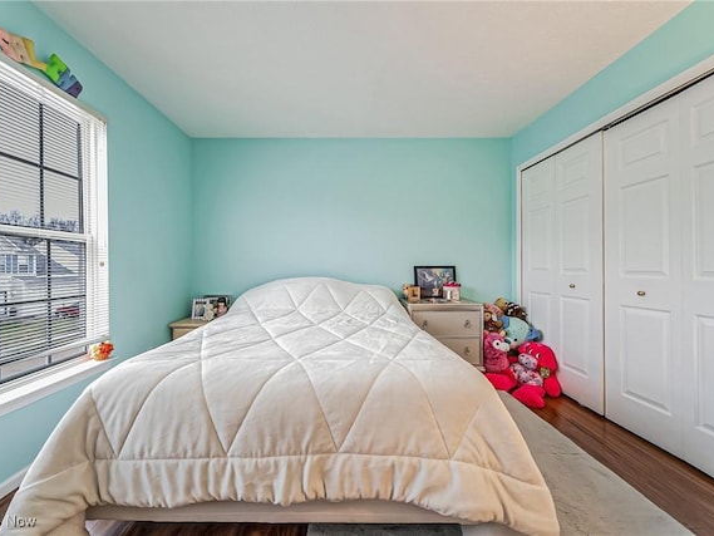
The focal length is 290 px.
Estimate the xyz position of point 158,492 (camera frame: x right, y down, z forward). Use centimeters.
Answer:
(-67, 77, 102)

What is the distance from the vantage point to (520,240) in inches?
113

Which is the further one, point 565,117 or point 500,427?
point 565,117

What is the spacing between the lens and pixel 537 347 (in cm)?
245

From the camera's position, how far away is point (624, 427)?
181cm

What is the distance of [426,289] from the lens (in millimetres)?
3008

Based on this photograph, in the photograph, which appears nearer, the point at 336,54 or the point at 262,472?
the point at 262,472

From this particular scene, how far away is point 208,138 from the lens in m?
3.03

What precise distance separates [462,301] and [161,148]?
3064 mm

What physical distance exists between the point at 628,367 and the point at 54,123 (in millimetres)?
3750

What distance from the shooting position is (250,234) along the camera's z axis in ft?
9.93

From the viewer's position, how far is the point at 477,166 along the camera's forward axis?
3.01 meters

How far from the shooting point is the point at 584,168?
213 centimetres

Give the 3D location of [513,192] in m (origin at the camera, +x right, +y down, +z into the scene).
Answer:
(1.66, -0.79, 2.97)

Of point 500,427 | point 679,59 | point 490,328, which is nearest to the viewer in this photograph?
point 500,427

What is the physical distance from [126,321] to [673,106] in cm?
368

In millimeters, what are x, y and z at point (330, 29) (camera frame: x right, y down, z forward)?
(-140, -1328, 1614)

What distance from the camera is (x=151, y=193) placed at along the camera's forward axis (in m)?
2.40

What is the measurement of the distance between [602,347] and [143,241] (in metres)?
3.49

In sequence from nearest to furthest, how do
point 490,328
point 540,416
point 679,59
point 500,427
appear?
point 500,427 → point 679,59 → point 540,416 → point 490,328

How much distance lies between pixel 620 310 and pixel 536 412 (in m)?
0.92

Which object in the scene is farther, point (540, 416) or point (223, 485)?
point (540, 416)

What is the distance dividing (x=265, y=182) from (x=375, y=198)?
1.15 metres
